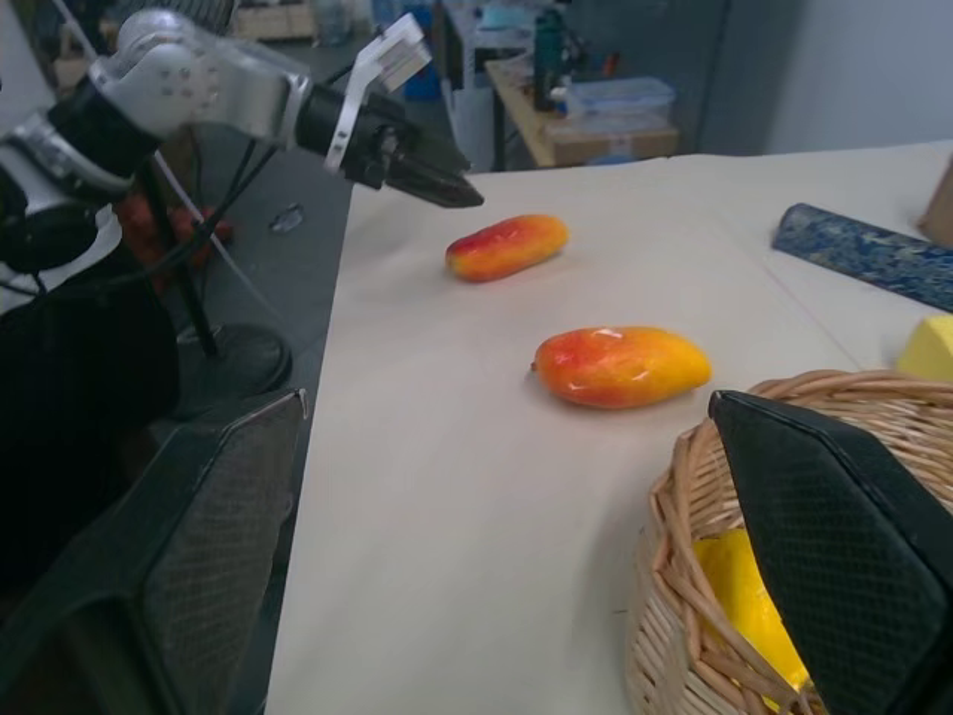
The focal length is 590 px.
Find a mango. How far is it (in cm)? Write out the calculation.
Position in the image: (611, 368)
Endpoints: (532, 367), (709, 367)
Apparent size = 709 - 532 = 177 px
Actual size ~ 11.0 cm
Depth = focal length * actual size / apparent size = 590 * 11.0 / 177 = 36.7 cm
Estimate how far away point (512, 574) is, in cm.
29.4
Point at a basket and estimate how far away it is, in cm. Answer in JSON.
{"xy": [682, 669], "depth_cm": 18.3}
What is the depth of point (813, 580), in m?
0.073
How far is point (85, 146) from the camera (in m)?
0.372
